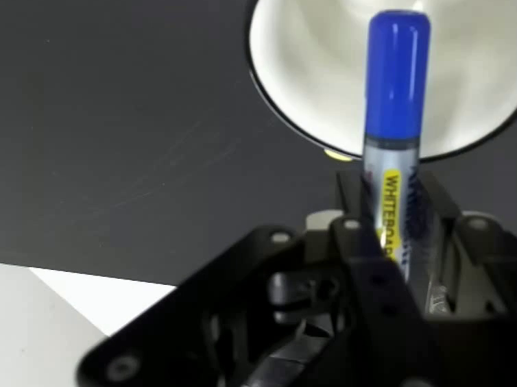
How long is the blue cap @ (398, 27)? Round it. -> ~4 cm.
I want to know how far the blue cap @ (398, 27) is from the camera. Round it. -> ~14 cm.
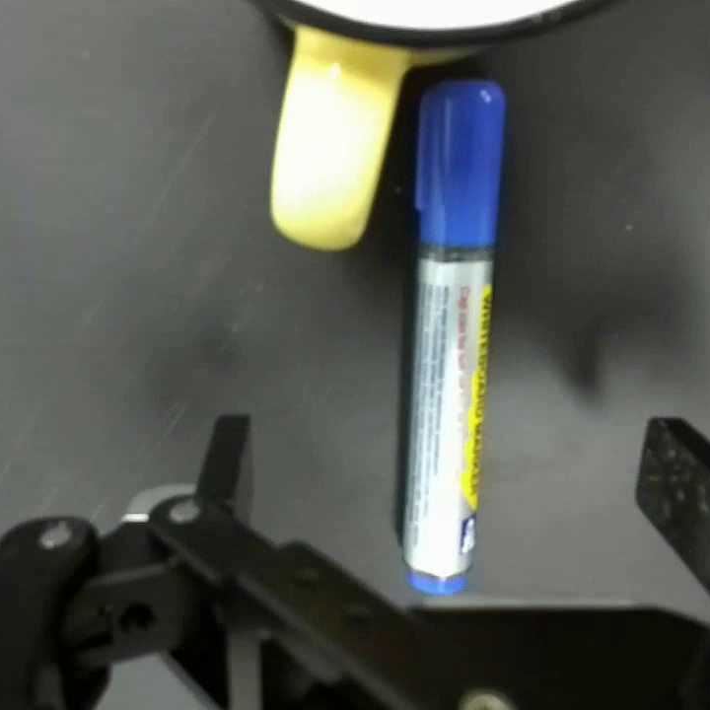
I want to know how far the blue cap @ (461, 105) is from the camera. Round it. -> ~15 cm.
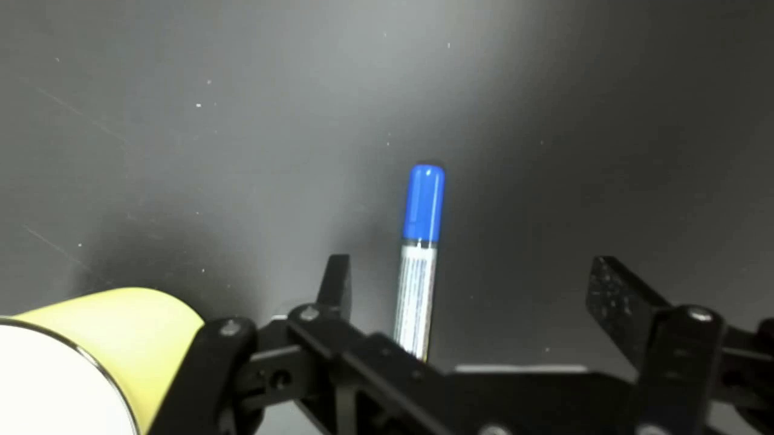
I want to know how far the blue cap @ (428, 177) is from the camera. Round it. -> ~21 cm.
